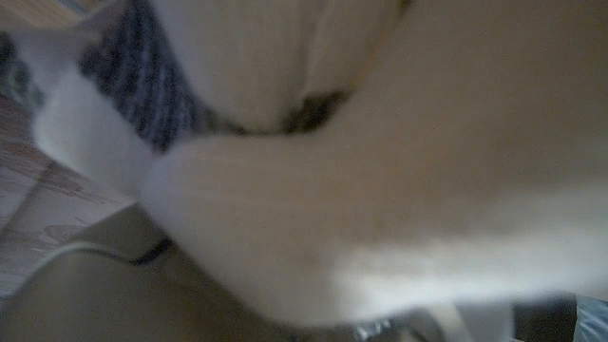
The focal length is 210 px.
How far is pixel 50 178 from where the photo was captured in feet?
0.892

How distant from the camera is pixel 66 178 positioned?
0.921ft

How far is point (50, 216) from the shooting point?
0.874ft
